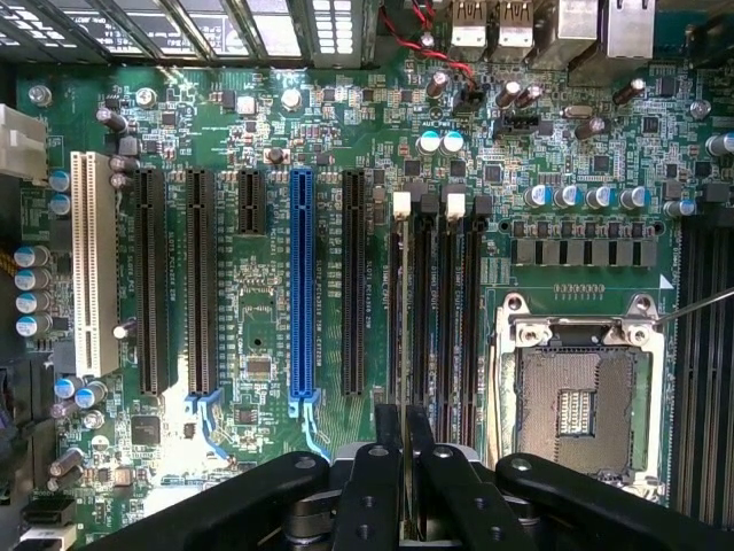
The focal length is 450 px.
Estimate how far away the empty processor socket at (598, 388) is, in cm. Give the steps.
Physical size ≈ 7.7 cm
Edge pixels: (487, 386), (663, 390)
Size in the image = sqrt((663 - 487)^2 + (390 - 386)^2) = 176 px
Depth = focal length * physical size / size in the image = 450 * 7.7 / 176 = 19.7 cm
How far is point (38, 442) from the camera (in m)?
0.174
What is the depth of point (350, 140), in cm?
18.4
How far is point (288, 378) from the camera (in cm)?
18.9
